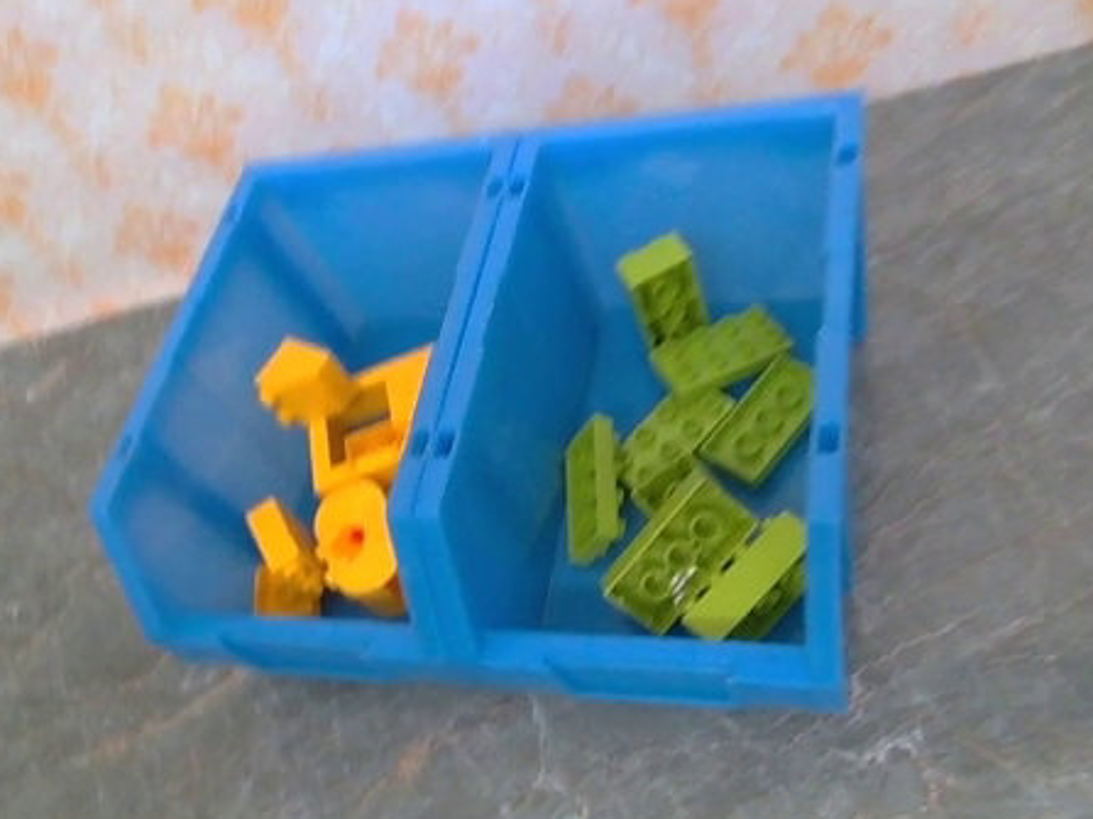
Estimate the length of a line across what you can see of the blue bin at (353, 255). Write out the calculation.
Physical size ~ 24.6 cm
Edges: (253, 665), (326, 159)
Apparent size = sqrt((326 - 253)**2 + (665 - 159)**2) = 511 px
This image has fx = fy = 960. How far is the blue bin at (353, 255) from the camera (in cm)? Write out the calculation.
Depth = focal length * physical size / apparent size = 960 * 24.6 / 511 = 46.2 cm
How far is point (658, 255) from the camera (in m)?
0.439
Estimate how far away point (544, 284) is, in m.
0.437
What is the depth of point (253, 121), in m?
0.539
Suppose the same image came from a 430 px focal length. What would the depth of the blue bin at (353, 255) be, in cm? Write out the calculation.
Depth = focal length * physical size / apparent size = 430 * 24.6 / 511 = 20.7 cm
